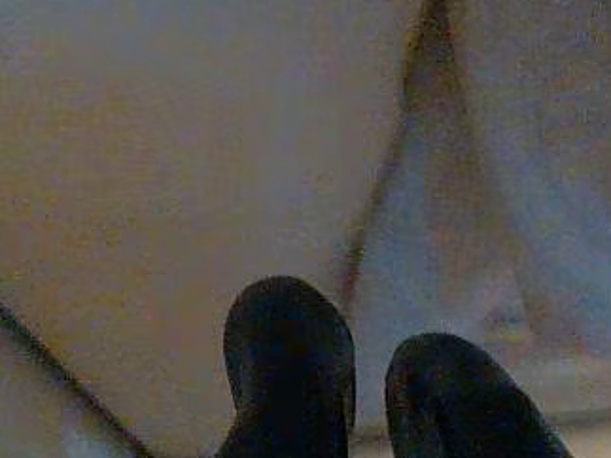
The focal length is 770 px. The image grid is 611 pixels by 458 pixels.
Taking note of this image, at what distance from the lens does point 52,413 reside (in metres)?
0.409

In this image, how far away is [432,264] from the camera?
0.845 ft

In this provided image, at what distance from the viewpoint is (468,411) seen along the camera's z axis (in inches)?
2.88

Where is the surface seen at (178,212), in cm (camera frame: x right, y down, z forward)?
(-3.9, -0.5, 24.4)

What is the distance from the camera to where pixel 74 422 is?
44.7 centimetres

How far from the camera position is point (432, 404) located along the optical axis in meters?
0.077

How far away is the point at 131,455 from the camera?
590mm

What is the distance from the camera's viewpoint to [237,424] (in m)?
0.079

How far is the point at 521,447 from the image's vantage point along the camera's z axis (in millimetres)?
69

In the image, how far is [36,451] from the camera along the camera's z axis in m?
0.381
